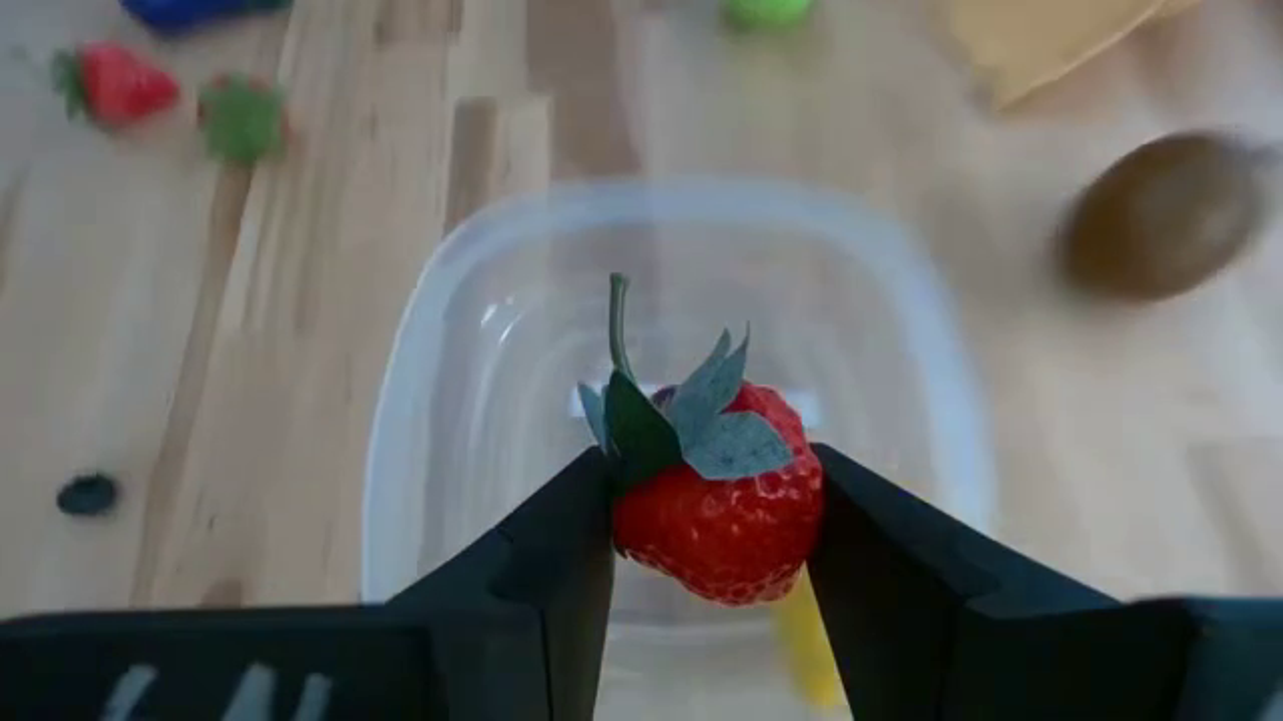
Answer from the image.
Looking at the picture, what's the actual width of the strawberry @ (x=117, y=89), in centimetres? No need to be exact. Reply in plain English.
To fit around the strawberry @ (x=117, y=89), the fingers should spread 4 cm.
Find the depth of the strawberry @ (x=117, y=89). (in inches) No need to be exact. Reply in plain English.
The strawberry @ (x=117, y=89) has a depth from the camera of 11 in.
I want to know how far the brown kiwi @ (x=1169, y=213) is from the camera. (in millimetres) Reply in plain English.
From the viewpoint of this photo, the brown kiwi @ (x=1169, y=213) is 211 mm away.
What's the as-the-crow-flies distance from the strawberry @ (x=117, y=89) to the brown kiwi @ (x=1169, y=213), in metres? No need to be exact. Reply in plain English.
The estimated distance from the brown kiwi @ (x=1169, y=213) to the strawberry @ (x=117, y=89) is 0.41 m.
